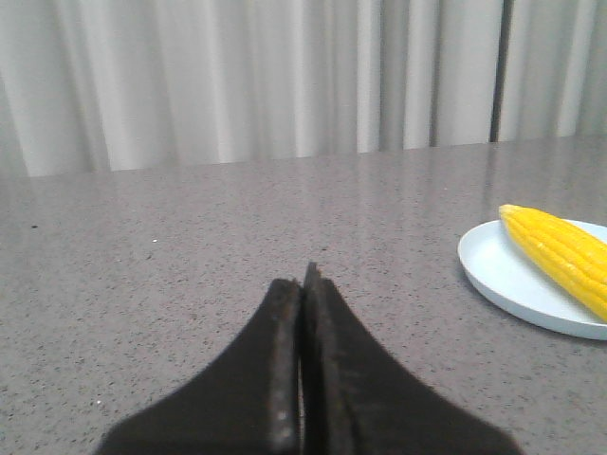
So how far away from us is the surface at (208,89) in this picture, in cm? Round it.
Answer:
74cm
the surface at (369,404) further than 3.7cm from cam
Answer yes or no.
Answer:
Yes
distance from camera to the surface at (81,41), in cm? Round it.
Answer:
70cm
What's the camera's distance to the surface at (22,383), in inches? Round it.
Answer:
13in
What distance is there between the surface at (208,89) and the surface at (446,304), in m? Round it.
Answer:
0.52m
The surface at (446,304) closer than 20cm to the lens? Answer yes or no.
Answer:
No
